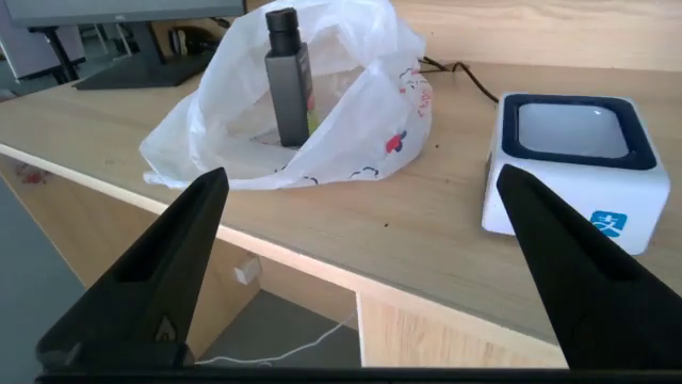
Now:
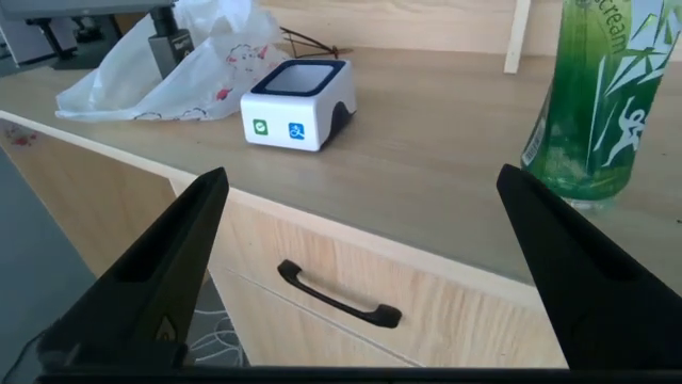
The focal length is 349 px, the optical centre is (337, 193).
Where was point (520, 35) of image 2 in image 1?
out of view
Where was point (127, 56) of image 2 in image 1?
[218, 81]
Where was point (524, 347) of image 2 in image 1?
out of view
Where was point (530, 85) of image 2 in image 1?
out of view
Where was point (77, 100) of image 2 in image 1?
[170, 153]
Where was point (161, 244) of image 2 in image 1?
on the gripper
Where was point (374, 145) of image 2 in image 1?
out of view
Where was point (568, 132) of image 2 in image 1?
out of view
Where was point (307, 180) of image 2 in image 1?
hidden
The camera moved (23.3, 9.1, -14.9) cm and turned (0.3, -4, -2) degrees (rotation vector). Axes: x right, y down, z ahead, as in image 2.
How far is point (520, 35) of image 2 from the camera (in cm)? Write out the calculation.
In image 1: out of view, so can't triangulate
Depth ≈ 47.6 cm
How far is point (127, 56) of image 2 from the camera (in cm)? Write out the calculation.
In image 1: (218, 81)
Lens distortion: small
With the camera's turn undone = (218, 81) rotated by (-0.3, 4, 2) degrees = (249, 82)
Parallax in x = 249 − 127 = 122 px
Pixels from centre = 249 − 337 = -88 px
Depth = (focal length × move right − pixels from centre × move ahead) / parallax = (349 × 23.3 − (-88) × (-14.9)) / 122 = (8131.7 − 1311.2) / 122 = 6820.5 / 122 = 55.9 cm
